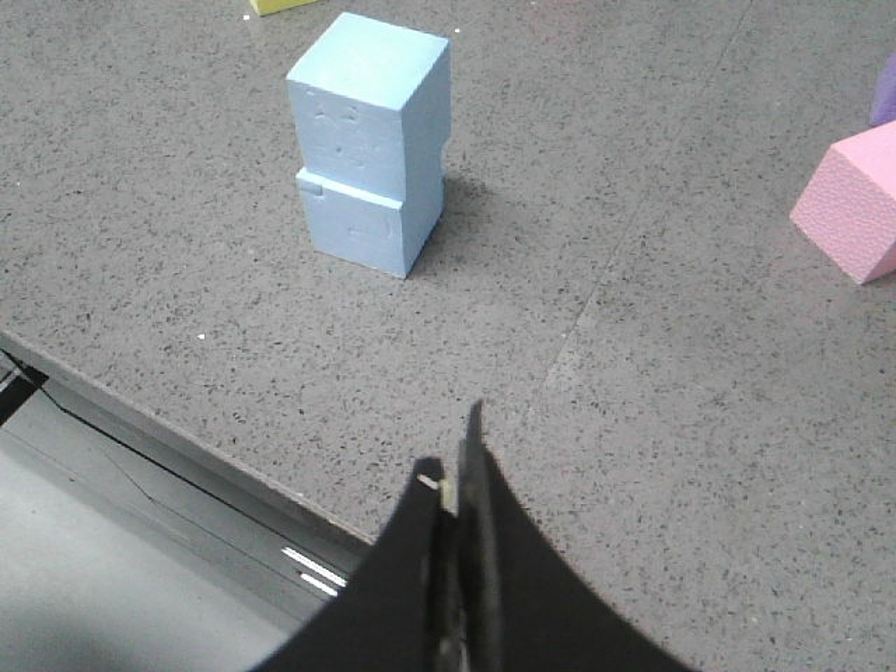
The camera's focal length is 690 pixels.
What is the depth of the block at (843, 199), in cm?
39.6
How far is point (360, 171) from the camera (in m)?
0.352
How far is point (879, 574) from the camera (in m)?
0.310
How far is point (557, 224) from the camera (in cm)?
42.9
